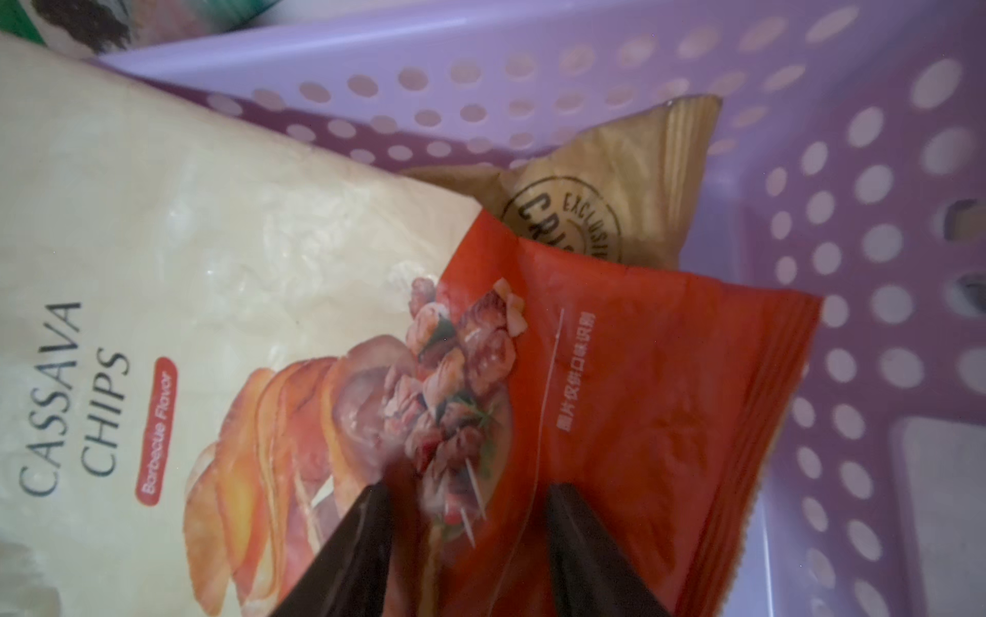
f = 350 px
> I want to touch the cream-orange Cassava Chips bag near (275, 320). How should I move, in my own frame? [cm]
6.4 centimeters left, 3.7 centimeters up, 3.2 centimeters forward
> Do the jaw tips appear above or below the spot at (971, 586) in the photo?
above
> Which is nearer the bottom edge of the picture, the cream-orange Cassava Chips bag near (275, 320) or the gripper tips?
the gripper tips
